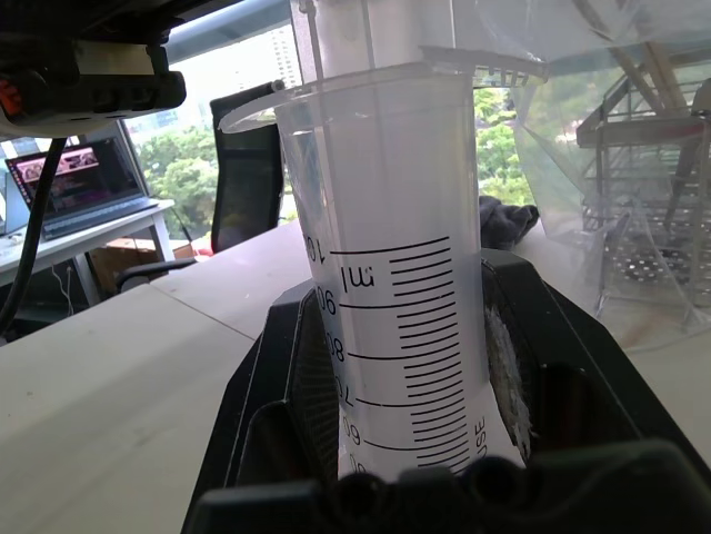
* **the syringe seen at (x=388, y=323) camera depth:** 8.1 cm.
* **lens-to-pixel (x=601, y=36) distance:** 25.5 cm.
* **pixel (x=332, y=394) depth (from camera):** 9.0 cm.
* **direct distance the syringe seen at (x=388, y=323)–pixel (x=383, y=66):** 4.6 cm.
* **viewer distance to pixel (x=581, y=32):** 26.2 cm.
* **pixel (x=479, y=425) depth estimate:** 9.1 cm.
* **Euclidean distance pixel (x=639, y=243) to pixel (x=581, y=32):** 13.4 cm.
